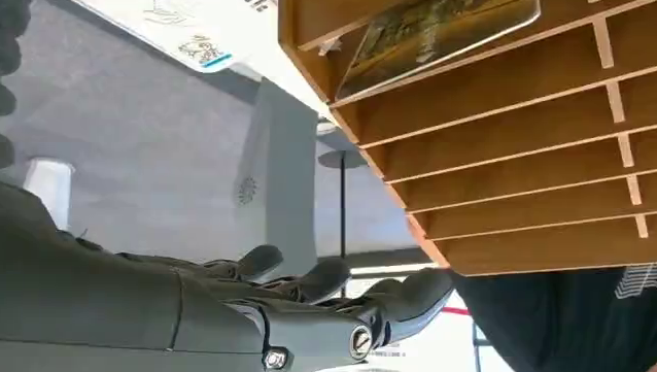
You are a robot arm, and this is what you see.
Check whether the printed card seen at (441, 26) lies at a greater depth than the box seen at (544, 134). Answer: Nope.
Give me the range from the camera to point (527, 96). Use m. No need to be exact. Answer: 0.17
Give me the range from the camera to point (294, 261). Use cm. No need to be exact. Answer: 136
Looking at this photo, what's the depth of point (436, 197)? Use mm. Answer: 227
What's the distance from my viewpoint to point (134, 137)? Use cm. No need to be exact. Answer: 230
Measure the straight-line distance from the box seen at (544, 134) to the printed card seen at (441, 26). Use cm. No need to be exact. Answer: 8
